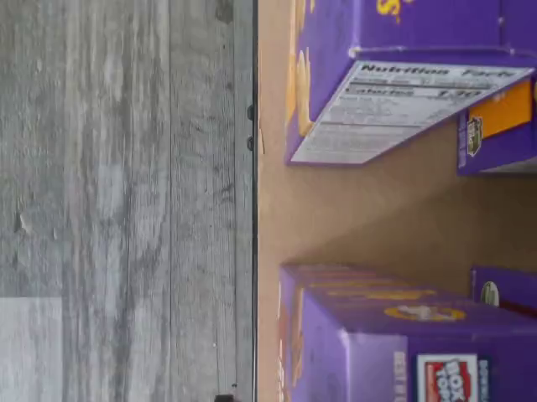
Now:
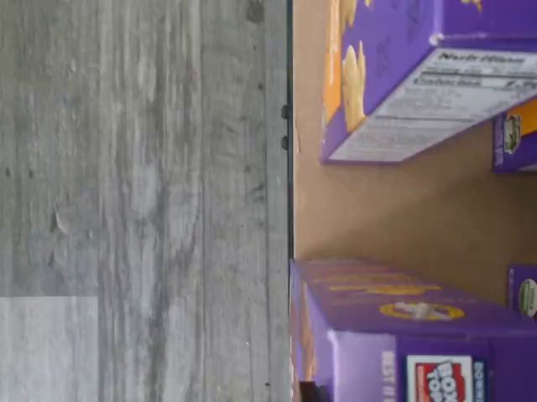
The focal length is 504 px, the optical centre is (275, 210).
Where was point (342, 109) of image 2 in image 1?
[296, 113]
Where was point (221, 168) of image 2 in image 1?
[188, 169]
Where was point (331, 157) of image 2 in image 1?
[292, 159]
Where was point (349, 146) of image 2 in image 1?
[307, 149]
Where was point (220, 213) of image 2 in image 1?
[187, 214]
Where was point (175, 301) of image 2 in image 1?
[141, 302]
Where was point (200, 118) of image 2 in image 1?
[168, 118]
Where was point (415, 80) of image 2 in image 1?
[347, 90]
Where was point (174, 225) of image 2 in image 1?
[140, 226]
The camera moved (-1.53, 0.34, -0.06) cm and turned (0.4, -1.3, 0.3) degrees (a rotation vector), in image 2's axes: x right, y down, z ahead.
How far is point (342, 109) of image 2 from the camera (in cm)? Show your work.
Same point in image 1: (296, 113)
Lens distortion: small
Corrected for the turn = (296, 113) rotated by (-0.4, 1.3, -0.3) degrees = (307, 116)
Disparity in x = 307 - 342 = -35 px
Pixels from centre = 307 - 275 = 32 px
Depth = (focal length · move right - pixels from centre · move ahead) / disparity = (504 · (-1.53) - 32 · (-0.06)) / (-35) = (-771.12 - (-1.92)) / (-35) = -769.2 / (-35) = 22.0 cm
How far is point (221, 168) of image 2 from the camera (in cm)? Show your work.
Same point in image 1: (188, 169)
Lens distortion: small
Corrected for the turn = (188, 169) rotated by (-0.4, 1.3, -0.3) degrees = (200, 173)
Disparity in x = 200 - 221 = -21 px
Pixels from centre = 200 - 275 = -75 px
Depth = (focal length · move right - pixels from centre · move ahead) / disparity = (504 · (-1.53) - (-75) · (-0.06)) / (-21) = (-771.12 - 4.5) / (-21) = -775.62 / (-21) = 36.9 cm
